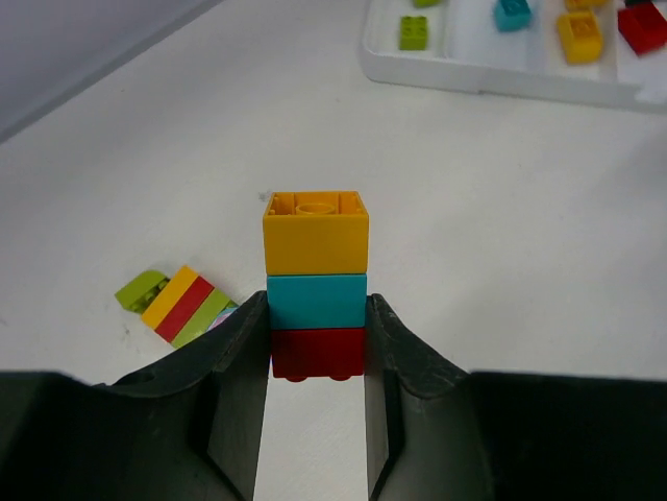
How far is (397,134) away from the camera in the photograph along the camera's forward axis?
44.5cm

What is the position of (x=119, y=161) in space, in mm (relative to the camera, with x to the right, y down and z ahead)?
(-235, -107, 453)

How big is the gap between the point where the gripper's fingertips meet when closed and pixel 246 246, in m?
0.28

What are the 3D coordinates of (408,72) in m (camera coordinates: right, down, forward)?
(0.086, -0.202, 0.442)

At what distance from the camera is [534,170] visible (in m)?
0.42

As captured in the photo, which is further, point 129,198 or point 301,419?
point 129,198

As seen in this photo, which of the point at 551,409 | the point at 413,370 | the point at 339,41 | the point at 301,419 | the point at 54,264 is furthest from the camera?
the point at 339,41

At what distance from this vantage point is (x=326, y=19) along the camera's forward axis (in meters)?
0.50

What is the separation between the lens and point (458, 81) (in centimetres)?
44.3

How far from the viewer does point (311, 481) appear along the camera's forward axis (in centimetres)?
35.1

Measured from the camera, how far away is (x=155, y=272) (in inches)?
14.95

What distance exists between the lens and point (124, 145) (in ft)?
1.50

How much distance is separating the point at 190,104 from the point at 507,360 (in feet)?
1.43

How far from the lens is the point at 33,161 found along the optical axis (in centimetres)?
45.8

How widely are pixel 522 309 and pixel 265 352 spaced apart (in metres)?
0.33

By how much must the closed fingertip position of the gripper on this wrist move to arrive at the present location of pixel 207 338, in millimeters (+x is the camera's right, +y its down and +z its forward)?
(-24, 3, -50)

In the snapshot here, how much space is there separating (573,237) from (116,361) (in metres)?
0.46

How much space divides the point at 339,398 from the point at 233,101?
344 mm

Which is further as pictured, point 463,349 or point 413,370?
point 463,349

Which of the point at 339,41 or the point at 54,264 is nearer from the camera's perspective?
the point at 54,264

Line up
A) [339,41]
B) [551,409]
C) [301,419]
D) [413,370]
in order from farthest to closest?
[339,41], [301,419], [413,370], [551,409]

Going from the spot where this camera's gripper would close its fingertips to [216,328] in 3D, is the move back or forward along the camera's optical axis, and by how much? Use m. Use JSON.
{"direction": "back", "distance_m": 0.042}

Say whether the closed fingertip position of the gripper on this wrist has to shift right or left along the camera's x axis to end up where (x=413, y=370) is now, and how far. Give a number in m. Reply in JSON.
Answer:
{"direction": "right", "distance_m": 0.022}

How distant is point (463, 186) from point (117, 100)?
0.41 meters

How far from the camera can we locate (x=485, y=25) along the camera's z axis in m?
0.48

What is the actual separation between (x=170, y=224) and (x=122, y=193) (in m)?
0.07

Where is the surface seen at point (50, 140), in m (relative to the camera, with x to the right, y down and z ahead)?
(-0.322, -0.135, 0.465)
